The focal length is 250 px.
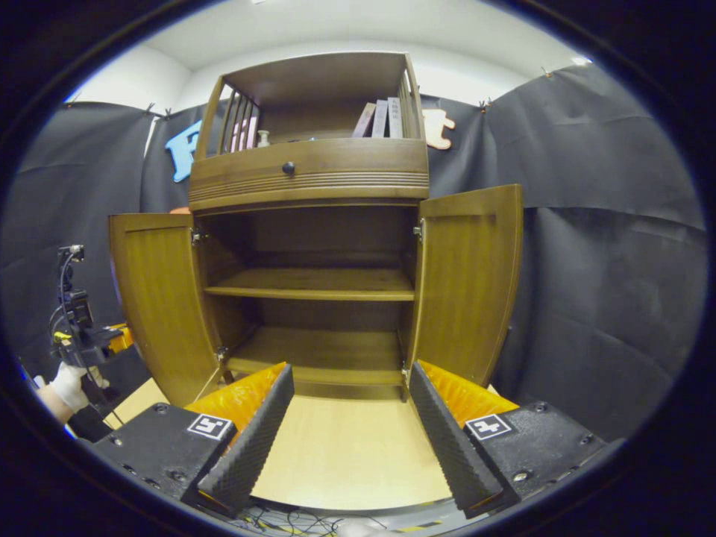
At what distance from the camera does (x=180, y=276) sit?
1.447 feet

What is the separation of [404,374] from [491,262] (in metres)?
0.49

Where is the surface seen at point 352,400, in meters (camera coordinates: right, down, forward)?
(-0.013, 0.439, 0.603)

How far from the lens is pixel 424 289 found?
48.7cm

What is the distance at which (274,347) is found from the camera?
0.76m

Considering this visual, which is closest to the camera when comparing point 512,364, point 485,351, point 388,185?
point 485,351

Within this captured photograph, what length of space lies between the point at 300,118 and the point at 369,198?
2.197 feet

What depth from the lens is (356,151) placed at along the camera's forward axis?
0.44 m

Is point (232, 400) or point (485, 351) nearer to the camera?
point (232, 400)

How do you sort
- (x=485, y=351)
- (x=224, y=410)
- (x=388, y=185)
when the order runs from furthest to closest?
(x=388, y=185), (x=485, y=351), (x=224, y=410)

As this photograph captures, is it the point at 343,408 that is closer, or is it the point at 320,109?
the point at 343,408

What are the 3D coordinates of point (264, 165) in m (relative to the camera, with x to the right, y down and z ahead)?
(-0.202, -0.256, 0.447)

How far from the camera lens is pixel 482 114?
988 mm

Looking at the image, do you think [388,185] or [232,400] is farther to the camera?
[388,185]

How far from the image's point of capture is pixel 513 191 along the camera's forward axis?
0.18 m

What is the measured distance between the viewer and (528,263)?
2.838ft

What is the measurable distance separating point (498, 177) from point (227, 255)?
1305 mm

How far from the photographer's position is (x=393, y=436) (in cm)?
45.0

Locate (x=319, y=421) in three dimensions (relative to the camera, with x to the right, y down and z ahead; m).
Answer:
(-0.099, 0.461, 0.504)

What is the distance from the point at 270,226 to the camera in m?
0.83

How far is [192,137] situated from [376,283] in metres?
1.12

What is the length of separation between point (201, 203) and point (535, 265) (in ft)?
3.89

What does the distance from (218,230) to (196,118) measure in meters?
0.82
